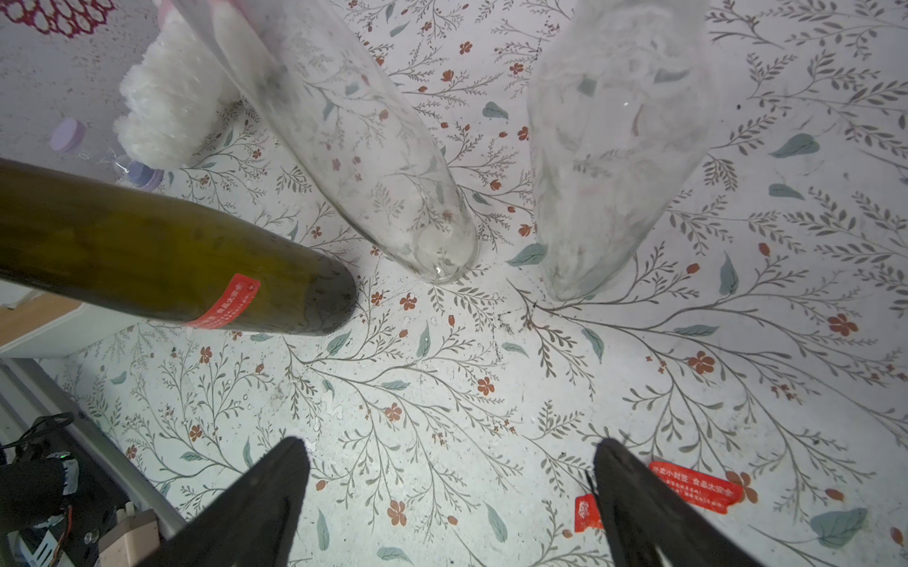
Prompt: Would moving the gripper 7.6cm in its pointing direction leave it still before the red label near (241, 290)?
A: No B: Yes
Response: B

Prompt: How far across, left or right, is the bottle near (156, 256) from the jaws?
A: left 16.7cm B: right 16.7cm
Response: A

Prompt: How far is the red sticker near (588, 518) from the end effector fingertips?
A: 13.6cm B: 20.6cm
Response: B

